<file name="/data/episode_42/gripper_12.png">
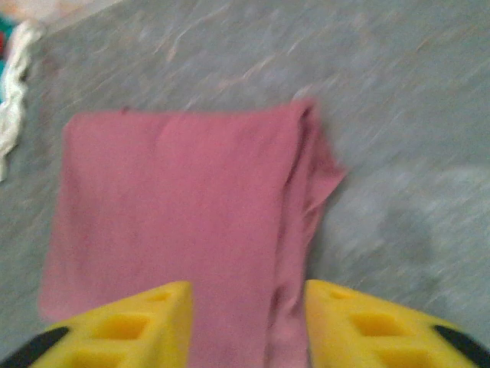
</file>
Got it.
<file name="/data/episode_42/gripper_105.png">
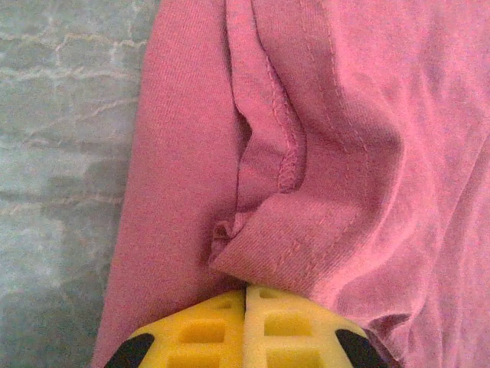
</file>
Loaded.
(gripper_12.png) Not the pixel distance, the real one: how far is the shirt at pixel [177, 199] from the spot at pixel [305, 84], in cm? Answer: 12.9
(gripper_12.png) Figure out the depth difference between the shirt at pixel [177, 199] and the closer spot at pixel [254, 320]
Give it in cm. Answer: 3.6
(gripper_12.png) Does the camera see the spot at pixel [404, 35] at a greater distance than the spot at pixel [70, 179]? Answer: no
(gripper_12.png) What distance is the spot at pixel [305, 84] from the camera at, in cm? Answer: 21.5
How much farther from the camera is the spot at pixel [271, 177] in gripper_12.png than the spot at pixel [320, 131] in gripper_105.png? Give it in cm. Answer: 10.6
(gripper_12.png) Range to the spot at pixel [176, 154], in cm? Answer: 23.8
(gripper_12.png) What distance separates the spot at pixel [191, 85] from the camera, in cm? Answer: 26.3
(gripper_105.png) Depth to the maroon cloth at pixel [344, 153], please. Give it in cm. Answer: 9.5
